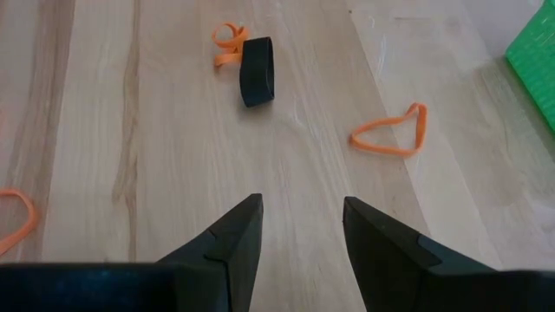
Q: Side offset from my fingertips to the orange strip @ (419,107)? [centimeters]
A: right: 10.6 centimeters
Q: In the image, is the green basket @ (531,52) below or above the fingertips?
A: above
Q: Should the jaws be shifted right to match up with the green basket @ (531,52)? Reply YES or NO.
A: YES
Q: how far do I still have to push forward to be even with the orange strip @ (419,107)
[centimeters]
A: 13.9 centimeters
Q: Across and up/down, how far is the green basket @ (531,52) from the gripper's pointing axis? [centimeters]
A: right: 21.8 centimeters; up: 5.6 centimeters
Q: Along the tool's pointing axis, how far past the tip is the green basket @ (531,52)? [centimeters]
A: 17.5 centimeters
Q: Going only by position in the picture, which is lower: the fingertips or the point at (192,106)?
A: the fingertips
